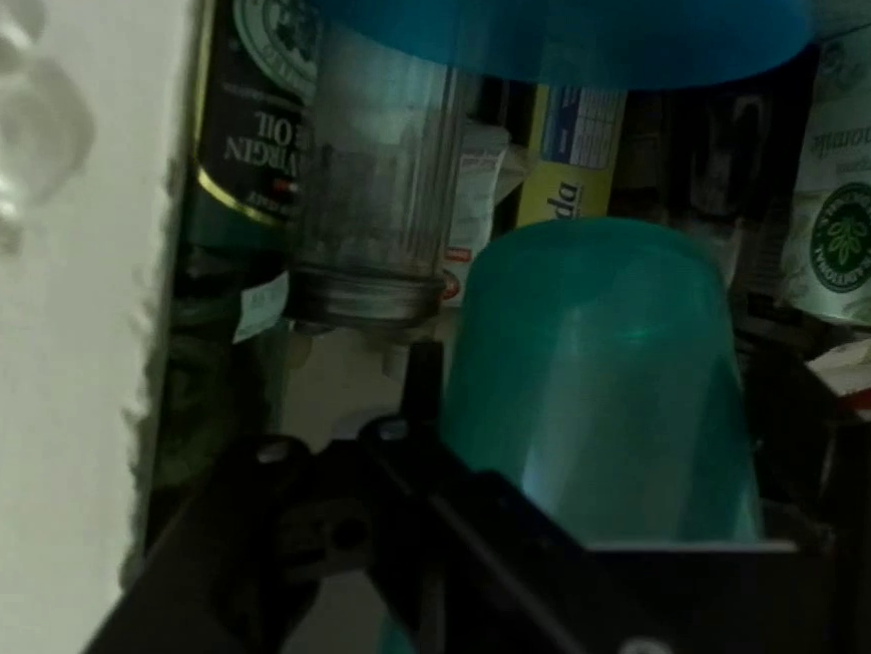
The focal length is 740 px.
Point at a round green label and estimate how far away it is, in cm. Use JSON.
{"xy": [850, 228], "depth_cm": 26.9}
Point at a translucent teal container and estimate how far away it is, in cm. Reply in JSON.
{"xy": [592, 400], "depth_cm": 15.5}
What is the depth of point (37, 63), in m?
0.104
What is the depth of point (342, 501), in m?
0.113
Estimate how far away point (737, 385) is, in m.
0.166
